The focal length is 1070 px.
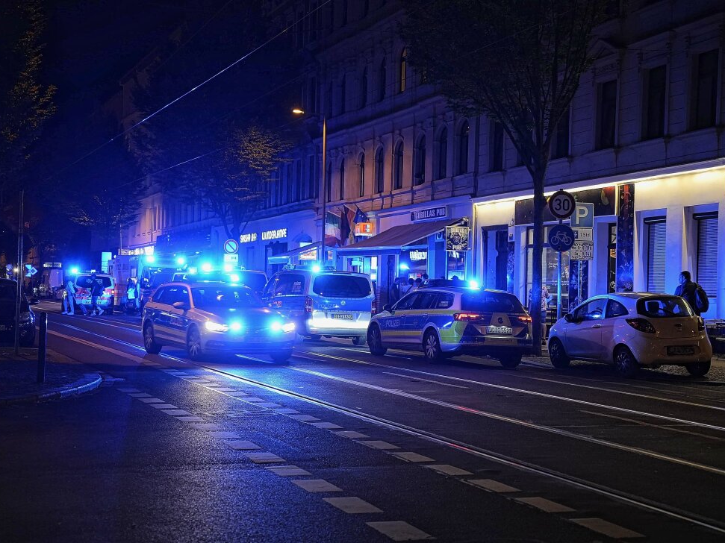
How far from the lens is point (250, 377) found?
18167 millimetres

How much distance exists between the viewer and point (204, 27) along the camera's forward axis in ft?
182

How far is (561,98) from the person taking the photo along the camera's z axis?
24.9m

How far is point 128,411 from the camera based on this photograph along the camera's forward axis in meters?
12.9

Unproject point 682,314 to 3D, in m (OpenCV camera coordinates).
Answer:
(5.99, 0.80, 19.92)

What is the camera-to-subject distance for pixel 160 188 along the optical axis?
7958cm

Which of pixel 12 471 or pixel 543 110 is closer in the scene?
pixel 12 471

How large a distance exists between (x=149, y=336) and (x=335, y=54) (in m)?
30.4

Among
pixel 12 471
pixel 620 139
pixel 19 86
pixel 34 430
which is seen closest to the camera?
pixel 12 471

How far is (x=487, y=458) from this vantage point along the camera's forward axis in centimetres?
954

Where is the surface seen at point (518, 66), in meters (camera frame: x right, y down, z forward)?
(3.59, -4.71, 24.53)

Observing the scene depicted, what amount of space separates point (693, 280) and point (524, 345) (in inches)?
313

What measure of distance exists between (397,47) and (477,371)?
26.6 meters

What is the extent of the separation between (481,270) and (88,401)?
26.2 m

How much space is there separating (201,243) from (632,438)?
205 ft

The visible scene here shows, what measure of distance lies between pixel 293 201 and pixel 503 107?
32816 millimetres

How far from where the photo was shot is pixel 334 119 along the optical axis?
52.2 metres

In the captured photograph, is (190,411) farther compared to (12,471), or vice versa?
(190,411)

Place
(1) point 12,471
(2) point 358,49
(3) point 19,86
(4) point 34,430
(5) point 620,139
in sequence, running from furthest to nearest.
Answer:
1. (2) point 358,49
2. (5) point 620,139
3. (3) point 19,86
4. (4) point 34,430
5. (1) point 12,471

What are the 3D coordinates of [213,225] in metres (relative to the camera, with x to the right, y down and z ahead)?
(-9.80, -3.01, 70.11)

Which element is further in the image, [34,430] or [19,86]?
[19,86]

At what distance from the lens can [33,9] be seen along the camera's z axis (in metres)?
24.1

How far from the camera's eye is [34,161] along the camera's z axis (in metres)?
53.4
